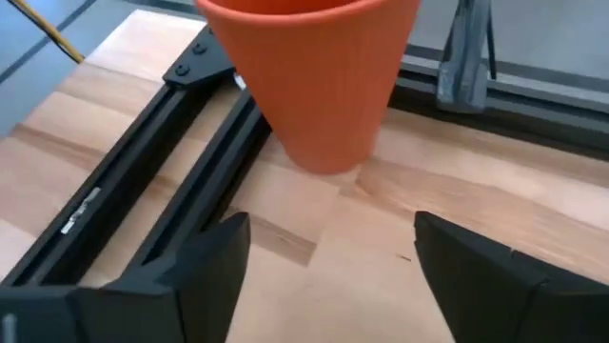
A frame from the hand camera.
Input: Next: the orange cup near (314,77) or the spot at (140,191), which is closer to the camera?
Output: Going with the orange cup near (314,77).
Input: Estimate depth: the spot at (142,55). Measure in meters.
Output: About 0.25 meters from the camera.
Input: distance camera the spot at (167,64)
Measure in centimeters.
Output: 24 centimeters or so.
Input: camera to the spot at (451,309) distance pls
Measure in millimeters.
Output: I'd say 85 millimeters.
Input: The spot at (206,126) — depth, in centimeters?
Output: Approximately 20 centimeters.
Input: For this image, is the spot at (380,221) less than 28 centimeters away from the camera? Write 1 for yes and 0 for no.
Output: 1
